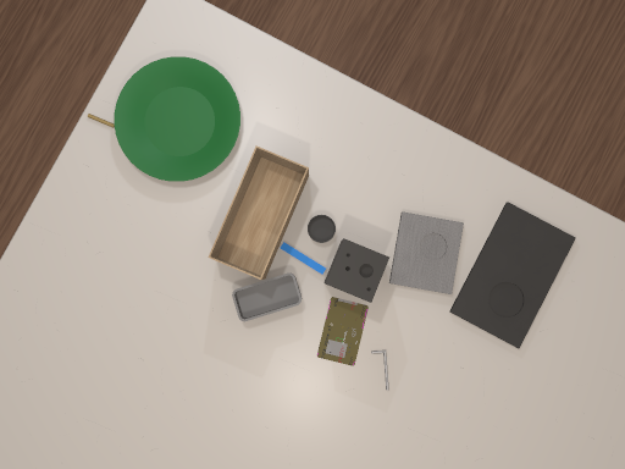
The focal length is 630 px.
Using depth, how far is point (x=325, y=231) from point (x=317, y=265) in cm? 5 centimetres
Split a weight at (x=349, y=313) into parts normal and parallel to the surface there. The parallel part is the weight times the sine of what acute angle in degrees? 0°
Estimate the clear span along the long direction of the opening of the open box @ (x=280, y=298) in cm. 8 centimetres
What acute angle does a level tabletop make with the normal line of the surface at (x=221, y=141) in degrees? 65°
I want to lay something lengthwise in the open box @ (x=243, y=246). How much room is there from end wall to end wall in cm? 15 centimetres
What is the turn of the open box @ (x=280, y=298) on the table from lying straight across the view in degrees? 17°
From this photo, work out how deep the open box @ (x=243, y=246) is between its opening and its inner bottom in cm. 7 centimetres
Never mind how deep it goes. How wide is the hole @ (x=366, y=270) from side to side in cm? 2 centimetres
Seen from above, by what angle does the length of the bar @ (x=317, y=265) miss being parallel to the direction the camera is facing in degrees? 57°
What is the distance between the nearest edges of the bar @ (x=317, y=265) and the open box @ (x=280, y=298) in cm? 2 centimetres
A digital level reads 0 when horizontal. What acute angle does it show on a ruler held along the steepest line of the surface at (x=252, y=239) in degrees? 0°
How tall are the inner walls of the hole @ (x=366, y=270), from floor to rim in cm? 1 centimetre
